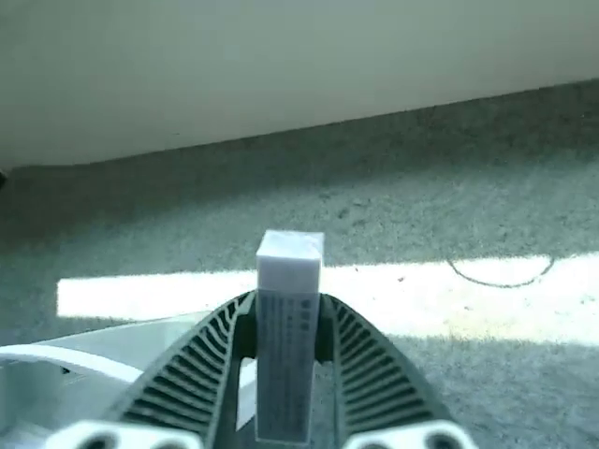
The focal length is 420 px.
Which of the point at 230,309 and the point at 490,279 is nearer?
the point at 230,309

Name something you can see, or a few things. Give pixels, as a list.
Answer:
- white eraser (290, 256)

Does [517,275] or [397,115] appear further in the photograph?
[397,115]

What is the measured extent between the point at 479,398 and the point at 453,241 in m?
0.129

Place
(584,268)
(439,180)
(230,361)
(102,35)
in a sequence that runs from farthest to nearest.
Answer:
(102,35), (439,180), (584,268), (230,361)

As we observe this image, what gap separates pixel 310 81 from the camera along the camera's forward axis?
1.539 ft

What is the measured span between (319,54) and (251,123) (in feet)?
0.432

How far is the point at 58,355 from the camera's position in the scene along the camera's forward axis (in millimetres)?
182

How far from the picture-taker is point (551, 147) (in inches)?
15.28

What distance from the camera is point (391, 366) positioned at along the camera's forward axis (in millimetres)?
94

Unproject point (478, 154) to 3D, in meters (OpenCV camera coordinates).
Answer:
(0.163, -0.068, 0.410)

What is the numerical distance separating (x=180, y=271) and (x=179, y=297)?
3.3 centimetres

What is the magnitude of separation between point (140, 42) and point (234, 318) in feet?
1.454

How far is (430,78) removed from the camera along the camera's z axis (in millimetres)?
444

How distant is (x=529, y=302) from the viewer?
315 millimetres

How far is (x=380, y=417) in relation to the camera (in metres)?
0.081

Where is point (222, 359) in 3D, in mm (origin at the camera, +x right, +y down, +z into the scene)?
(-21, 31, 98)

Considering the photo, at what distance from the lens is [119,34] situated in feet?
1.491
